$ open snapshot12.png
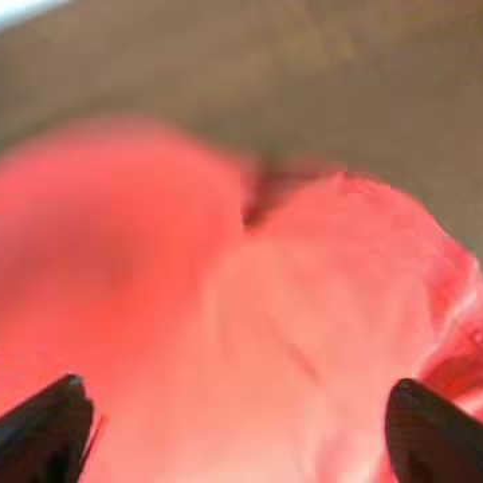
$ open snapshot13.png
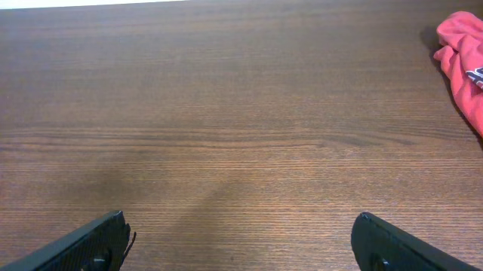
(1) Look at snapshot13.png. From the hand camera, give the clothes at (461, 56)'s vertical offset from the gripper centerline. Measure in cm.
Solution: up: 3.2
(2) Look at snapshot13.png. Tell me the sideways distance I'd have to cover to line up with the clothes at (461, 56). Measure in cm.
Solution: right: 30.2
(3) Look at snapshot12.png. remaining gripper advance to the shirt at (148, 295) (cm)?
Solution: 18.5
